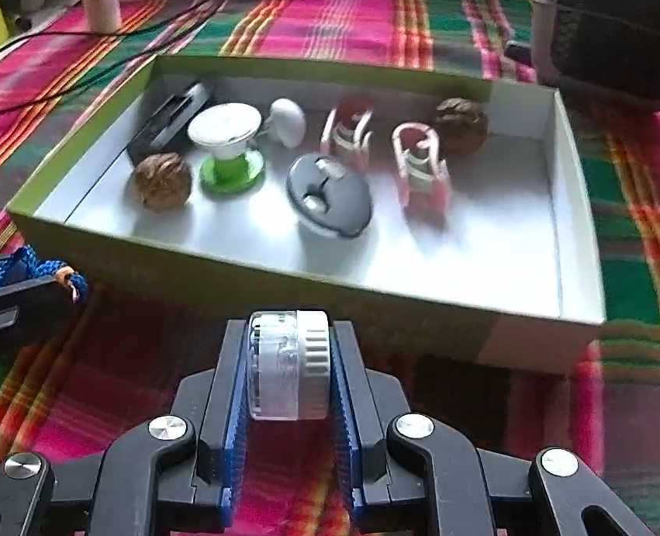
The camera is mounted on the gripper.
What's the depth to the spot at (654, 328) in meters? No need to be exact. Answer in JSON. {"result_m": 0.17}
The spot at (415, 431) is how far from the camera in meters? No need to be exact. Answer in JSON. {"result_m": 0.08}
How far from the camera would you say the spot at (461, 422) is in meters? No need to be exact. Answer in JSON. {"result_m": 0.16}
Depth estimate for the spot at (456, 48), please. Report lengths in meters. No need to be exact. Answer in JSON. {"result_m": 0.32}
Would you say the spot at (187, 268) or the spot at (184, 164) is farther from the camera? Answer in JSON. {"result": "spot at (184, 164)"}
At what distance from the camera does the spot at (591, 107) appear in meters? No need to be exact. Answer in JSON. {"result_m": 0.28}
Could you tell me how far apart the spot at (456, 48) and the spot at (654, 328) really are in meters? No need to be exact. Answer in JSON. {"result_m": 0.24}
